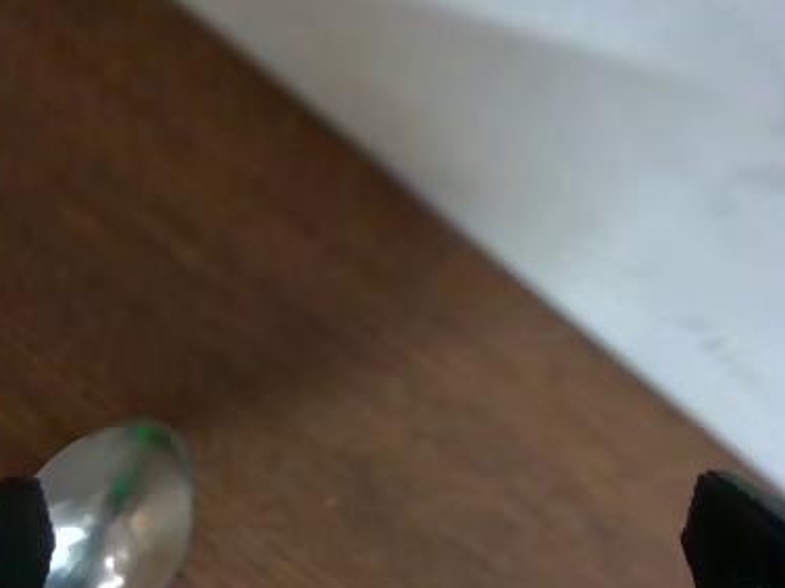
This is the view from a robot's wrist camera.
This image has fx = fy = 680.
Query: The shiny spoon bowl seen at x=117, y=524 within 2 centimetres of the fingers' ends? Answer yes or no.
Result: No
